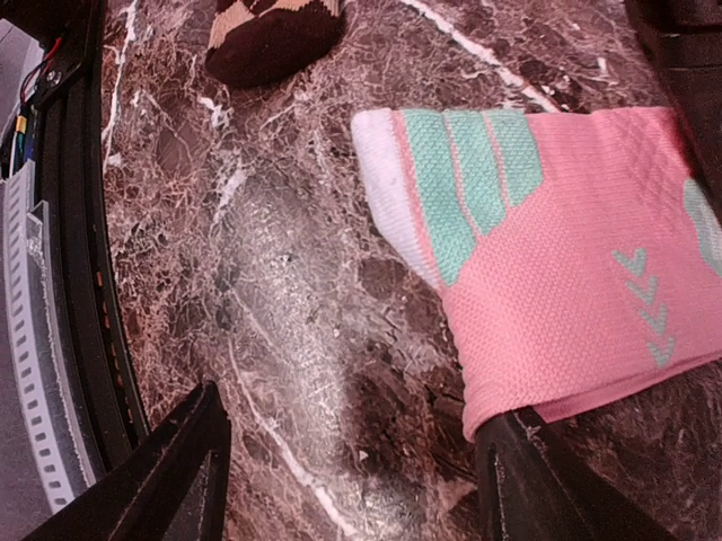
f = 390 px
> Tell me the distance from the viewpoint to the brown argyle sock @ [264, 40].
Around 5.9 inches.
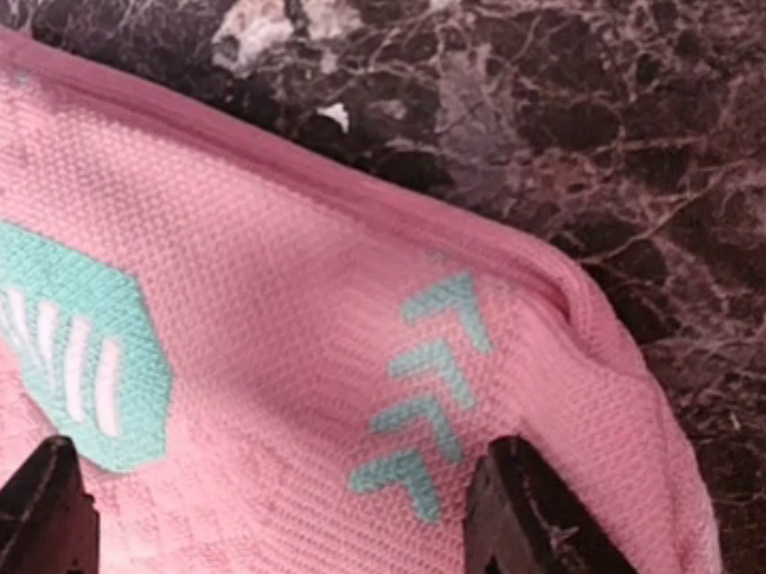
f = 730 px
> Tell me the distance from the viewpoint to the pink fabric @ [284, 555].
Around 4.0 inches.
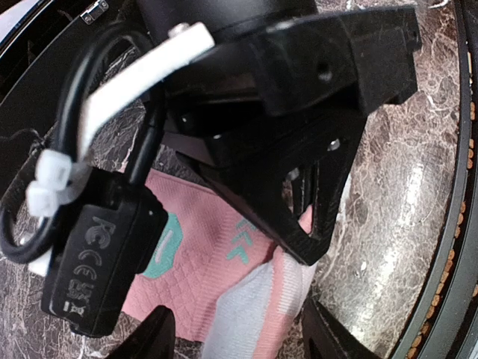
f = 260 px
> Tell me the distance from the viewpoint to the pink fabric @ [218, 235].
Around 5.7 inches.
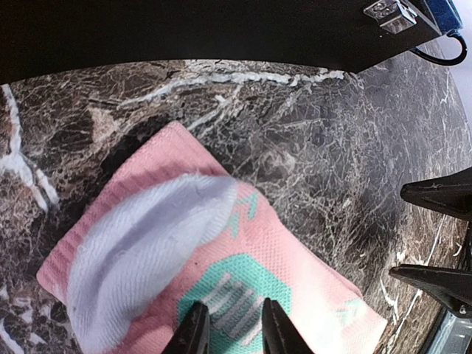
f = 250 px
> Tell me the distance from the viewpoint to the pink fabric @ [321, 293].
Around 4.4 inches.
